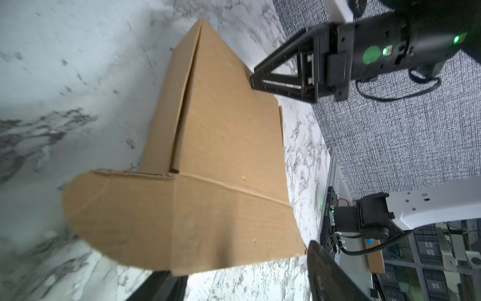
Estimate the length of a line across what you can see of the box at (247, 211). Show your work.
True size ≈ 19.8 cm
Opposite edges: (149, 134), (303, 255)
Size in the image = √((303 - 149)² + (255 - 134)²) = 196 px
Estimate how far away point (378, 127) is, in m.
0.578
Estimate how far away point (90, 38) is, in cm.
12.9
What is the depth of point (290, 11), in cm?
52.5
